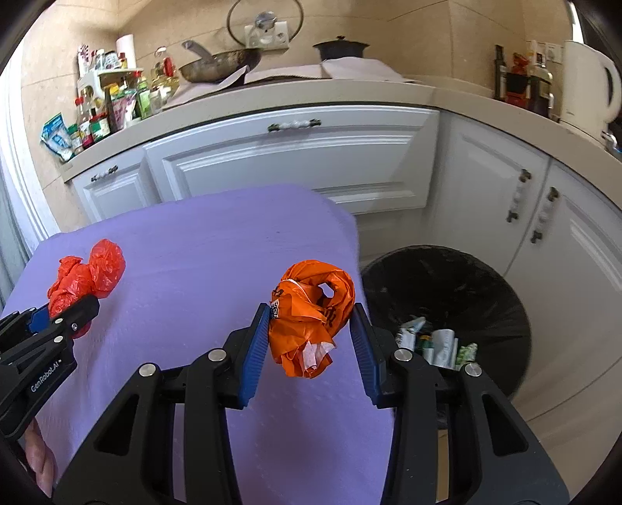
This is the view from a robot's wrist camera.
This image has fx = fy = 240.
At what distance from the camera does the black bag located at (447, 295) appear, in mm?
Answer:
Its depth is about 361 millimeters.
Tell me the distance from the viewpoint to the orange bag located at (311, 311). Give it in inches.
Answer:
That's 4.2 inches.
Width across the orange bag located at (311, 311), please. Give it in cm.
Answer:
Around 3.5 centimeters, I'd say.
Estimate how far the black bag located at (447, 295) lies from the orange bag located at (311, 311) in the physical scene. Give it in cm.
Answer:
It comes to 35.0 centimeters.
